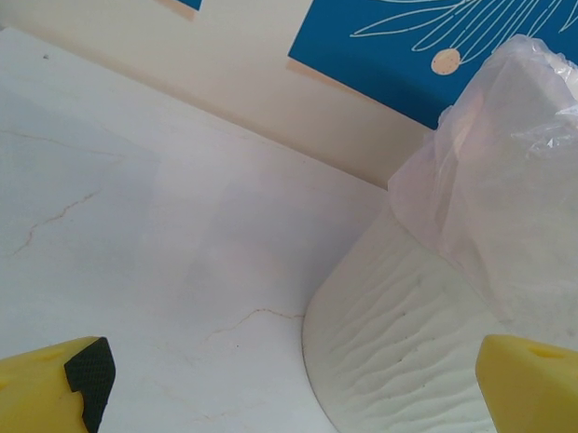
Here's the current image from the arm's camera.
<question>Which one's nearer, the spot at x=302, y=77 or the spot at x=120, y=243?</question>
<answer>The spot at x=120, y=243</answer>
<question>how far between the spot at x=120, y=243 and the spot at x=302, y=77</question>
<answer>~0.323 m</answer>
<question>Is the spot at x=121, y=285 in front of the spot at x=142, y=210, as seen from the camera? Yes or no?</question>
<answer>Yes</answer>
<question>Which of the spot at x=327, y=287 and the spot at x=405, y=128 is at the greater distance from the camera?</question>
<answer>The spot at x=405, y=128</answer>
<question>the depth at the spot at x=500, y=198?</question>
<answer>~0.178 m</answer>
